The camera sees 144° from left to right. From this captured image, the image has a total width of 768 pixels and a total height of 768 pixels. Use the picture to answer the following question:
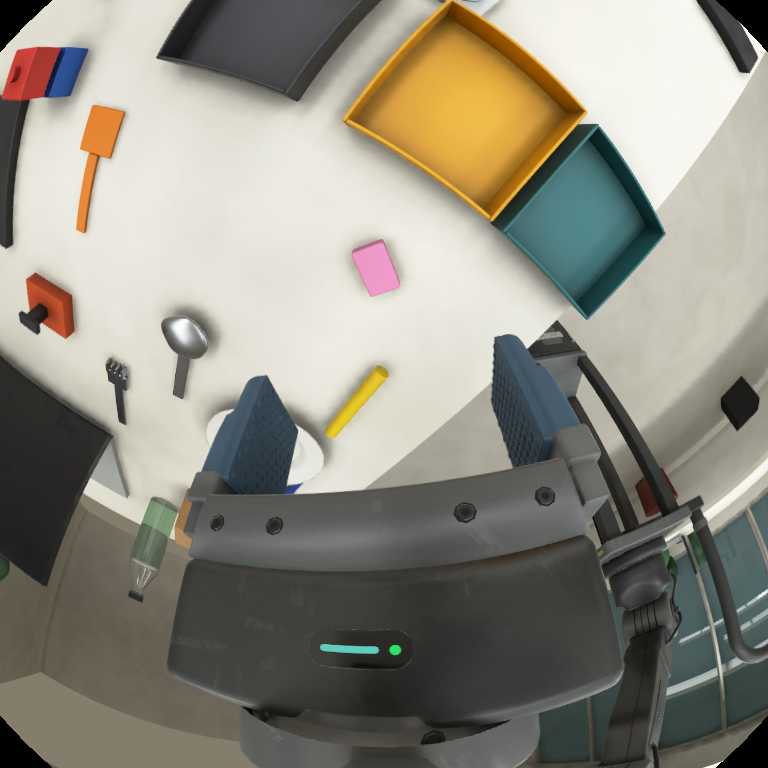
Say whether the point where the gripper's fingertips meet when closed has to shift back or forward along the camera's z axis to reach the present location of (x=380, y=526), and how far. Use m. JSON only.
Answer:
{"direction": "back", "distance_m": 0.072}

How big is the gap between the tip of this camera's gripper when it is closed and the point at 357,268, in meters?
0.13

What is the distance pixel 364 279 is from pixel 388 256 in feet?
0.09

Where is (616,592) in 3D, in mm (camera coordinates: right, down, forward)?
(379, 340, 312)

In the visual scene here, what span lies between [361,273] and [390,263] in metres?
0.02

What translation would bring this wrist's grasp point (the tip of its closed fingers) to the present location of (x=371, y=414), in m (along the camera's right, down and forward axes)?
(-0.014, 0.032, 0.213)

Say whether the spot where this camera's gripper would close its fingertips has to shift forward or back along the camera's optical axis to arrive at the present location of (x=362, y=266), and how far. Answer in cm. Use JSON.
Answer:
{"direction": "forward", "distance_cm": 8.7}

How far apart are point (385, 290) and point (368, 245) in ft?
0.12

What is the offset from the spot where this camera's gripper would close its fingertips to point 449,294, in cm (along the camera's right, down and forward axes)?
(5.6, -7.8, 11.7)

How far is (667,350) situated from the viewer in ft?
3.78

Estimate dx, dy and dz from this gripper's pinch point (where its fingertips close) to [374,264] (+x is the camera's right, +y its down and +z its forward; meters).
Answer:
(-0.007, -0.092, 0.086)

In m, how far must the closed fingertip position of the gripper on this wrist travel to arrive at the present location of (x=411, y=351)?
0.16

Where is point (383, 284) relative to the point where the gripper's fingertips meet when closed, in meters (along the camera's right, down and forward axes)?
(0.000, -0.079, 0.097)

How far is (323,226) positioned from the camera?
209mm

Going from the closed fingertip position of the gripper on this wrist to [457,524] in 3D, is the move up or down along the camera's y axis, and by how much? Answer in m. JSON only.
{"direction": "down", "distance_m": 0.026}

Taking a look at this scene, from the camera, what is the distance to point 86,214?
162mm

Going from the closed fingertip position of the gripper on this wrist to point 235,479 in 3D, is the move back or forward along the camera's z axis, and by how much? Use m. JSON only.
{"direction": "back", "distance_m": 0.042}

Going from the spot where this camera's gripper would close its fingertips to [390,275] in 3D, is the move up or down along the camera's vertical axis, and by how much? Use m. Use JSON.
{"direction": "up", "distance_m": 0.085}

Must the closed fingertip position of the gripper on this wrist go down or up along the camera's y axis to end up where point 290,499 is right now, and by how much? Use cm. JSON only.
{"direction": "down", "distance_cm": 2.6}

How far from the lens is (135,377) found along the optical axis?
0.30 meters
